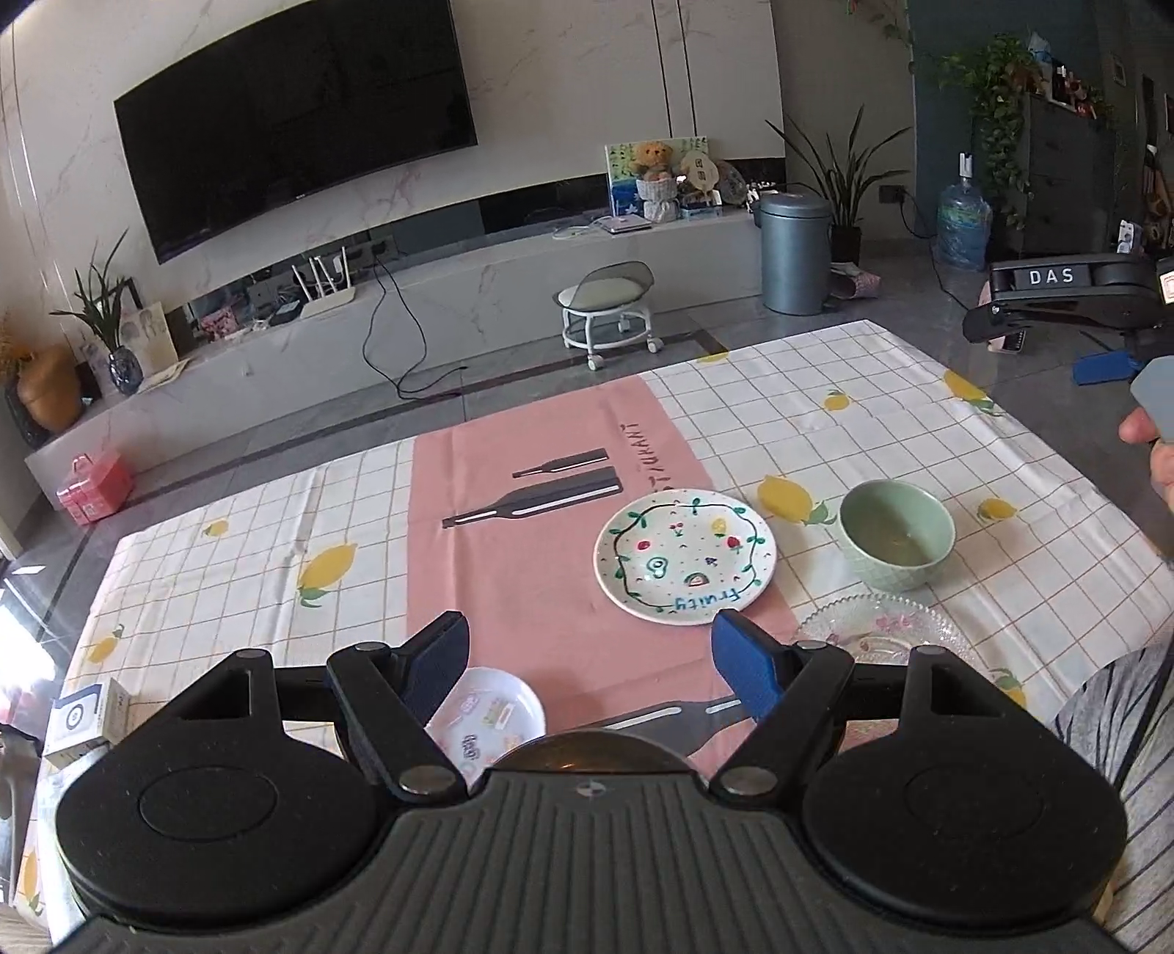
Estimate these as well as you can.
between the grey bin located at (797, 223) and the white plate located at (679, 558), the smaller one irl is the white plate.
To place the stool located at (609, 293) at the grey bin located at (797, 223), the robot would have to move it horizontally to the right in the image.
Toward the stool located at (609, 293), the green bowl located at (894, 531) needs a camera-frame move of 19.9 centimetres left, 59.7 centimetres up and 108.9 centimetres forward.
To reach the green bowl located at (894, 531), the white plate located at (679, 558) would have to move horizontally in the image, toward the right.
toward the stool located at (609, 293), the camera-relative depth direction for the white plate located at (679, 558): farther
The answer for where the grey bin located at (797, 223) is vertically in the image relative to the green bowl located at (894, 531) is up.
